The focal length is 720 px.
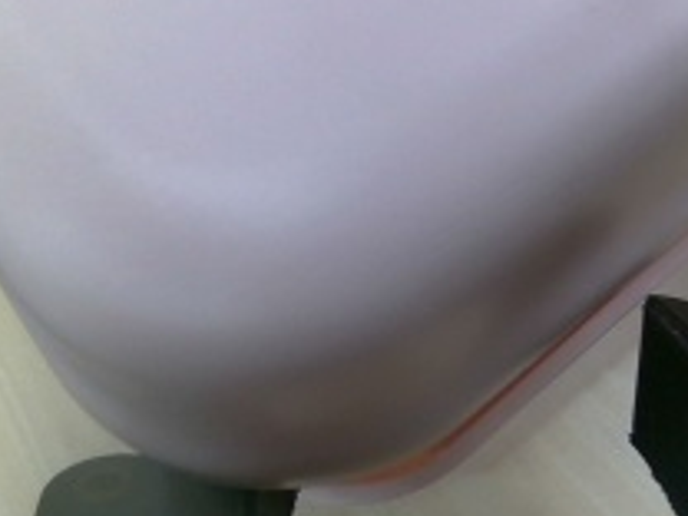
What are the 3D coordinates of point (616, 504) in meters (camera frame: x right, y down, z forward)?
(0.082, 0.074, 0.204)

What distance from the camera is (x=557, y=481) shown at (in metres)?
0.210

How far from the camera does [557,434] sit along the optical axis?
21.5cm

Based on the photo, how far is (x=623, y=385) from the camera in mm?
213

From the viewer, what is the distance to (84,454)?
0.257m

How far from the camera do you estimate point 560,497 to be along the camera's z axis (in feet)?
0.685

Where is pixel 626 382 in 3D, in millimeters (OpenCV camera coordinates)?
(87, 38, 213)

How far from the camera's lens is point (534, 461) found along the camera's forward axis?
0.214 metres

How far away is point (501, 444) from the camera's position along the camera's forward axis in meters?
0.219

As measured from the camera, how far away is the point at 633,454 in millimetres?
206

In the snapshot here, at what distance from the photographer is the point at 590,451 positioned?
210mm
